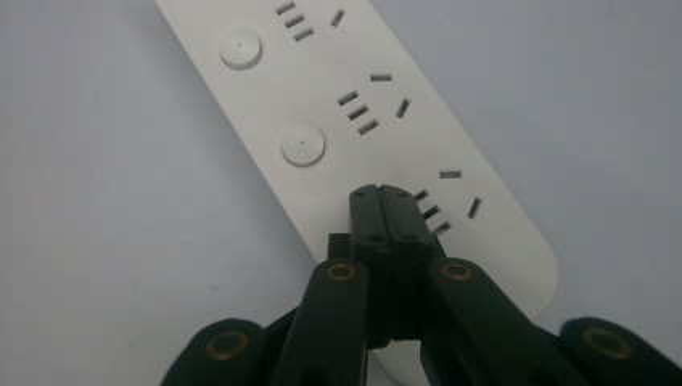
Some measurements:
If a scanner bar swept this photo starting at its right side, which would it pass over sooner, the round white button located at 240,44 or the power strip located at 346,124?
the power strip
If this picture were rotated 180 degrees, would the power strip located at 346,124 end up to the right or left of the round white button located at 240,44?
left
